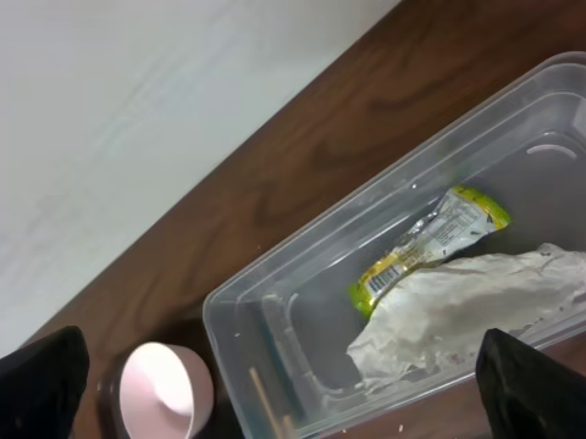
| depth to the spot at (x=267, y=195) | 43.6 cm |
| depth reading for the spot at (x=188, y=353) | 44.5 cm |
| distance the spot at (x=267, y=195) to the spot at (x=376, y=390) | 22.1 cm |
